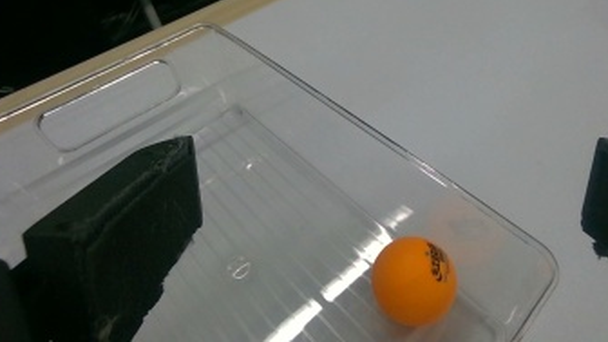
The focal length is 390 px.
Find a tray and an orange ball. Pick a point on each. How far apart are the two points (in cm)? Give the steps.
Tray: pixel (317, 190), depth ≈ 26.1 cm
Orange ball: pixel (413, 270), depth ≈ 17.4 cm
Gap across the image ≈ 5.5 cm
Depth gap = 26.1 - 17.4 = 8.7 cm
Distance = √(gap across the image² + depth gap²) = √(5.5² + 8.7²) = 10.3 cm
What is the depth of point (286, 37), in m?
0.40
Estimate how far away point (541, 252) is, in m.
0.14
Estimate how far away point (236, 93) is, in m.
0.34
